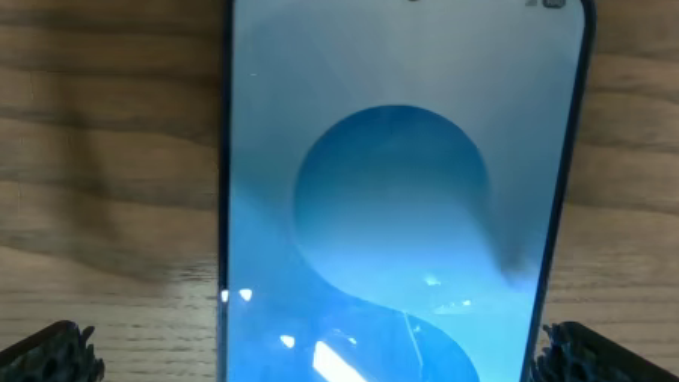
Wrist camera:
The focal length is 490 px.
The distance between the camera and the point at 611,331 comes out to 0.13 meters.
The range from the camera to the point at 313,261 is 0.11 meters.
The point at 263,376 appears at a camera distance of 0.12 meters.
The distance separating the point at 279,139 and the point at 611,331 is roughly 0.10 meters.
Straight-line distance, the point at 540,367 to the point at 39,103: 0.12 meters.
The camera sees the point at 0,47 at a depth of 0.10 meters.
